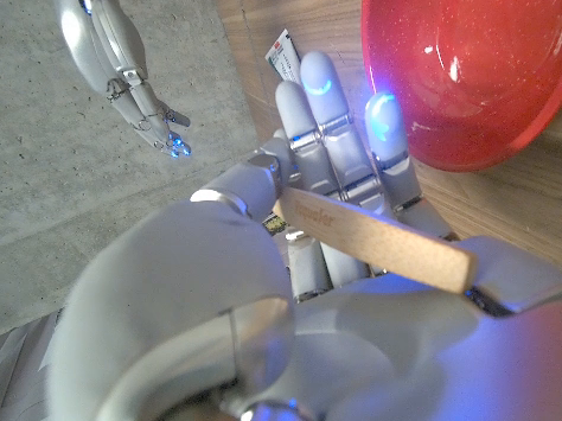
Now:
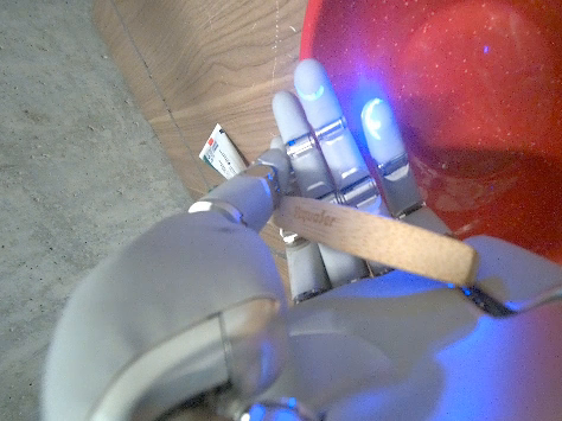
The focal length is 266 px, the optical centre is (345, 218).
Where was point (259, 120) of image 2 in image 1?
[322, 29]
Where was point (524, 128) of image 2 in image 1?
[530, 57]
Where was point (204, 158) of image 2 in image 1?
[269, 59]
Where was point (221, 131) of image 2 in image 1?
[287, 36]
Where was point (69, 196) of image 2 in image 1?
[152, 76]
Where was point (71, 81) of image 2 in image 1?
out of view
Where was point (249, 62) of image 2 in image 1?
out of view
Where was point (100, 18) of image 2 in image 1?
out of view
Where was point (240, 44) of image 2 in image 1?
out of view
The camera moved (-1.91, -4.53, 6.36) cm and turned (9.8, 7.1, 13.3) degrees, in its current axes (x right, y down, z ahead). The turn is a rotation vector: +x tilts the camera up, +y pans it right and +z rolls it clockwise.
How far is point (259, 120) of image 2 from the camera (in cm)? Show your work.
In image 1: (322, 29)
Lens distortion: small, but non-square pixels can throw off triangulation
Estimated depth ~ 32.9 cm
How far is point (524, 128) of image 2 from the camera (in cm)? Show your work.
In image 1: (530, 57)
Lens distortion: small, but non-square pixels can throw off triangulation
Estimated depth ~ 14.4 cm
